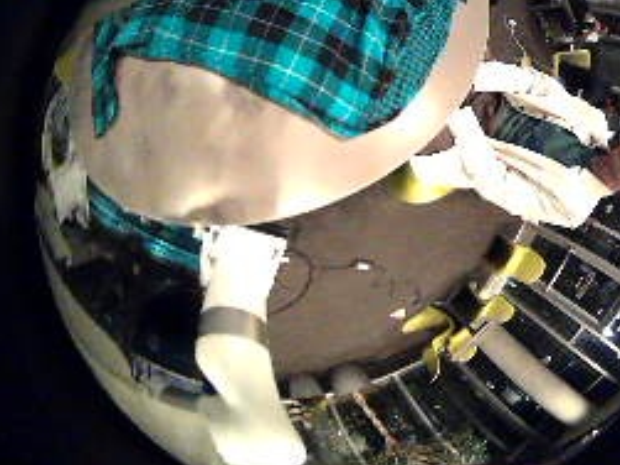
The surface at (285, 312) sits 62.1 inches from the camera.
The camera sees the shirt near (314, 30) at a depth of 4.9 inches.
From where the picture was taken, the surface at (386, 302) is about 70.0 inches away.
The distance from the surface at (529, 179) to the shirt near (314, 30) is 25.6 inches.
Of the surface at (435, 209) and the surface at (470, 112), the more remote from the camera is the surface at (435, 209).
